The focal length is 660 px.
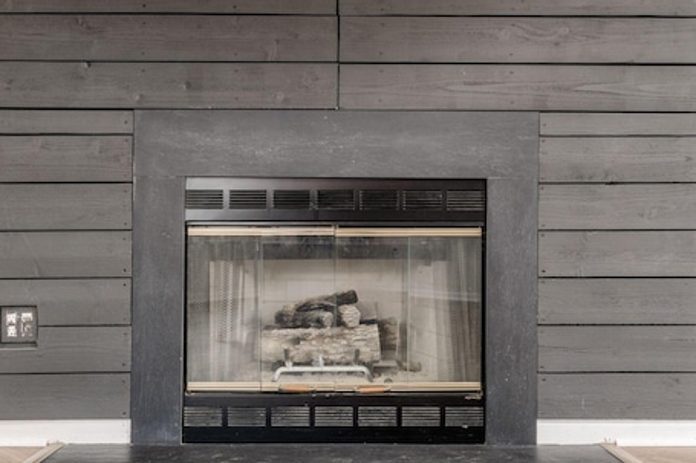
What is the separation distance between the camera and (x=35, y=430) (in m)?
2.19

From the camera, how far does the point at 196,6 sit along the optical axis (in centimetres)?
224

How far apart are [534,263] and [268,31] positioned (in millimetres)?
1204

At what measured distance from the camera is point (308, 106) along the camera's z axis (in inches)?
88.5

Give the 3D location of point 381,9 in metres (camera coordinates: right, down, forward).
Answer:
(0.11, -0.75, 2.26)

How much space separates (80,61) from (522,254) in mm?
1639

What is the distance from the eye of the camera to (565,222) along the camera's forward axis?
7.49 feet

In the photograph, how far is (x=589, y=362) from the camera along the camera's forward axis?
7.45 feet

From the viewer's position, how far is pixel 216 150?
2.24 m

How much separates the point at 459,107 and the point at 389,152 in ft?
0.94

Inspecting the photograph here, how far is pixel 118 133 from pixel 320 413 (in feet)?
3.85

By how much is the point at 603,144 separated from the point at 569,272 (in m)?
0.45

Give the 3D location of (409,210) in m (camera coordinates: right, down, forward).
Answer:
(0.21, -0.07, 2.27)

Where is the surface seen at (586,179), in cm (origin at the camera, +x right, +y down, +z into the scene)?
(82, -18, 228)

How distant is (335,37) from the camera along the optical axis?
7.41 ft

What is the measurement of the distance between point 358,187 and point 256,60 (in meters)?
0.55

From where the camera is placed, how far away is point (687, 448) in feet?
7.32

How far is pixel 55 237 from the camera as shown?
7.27 ft
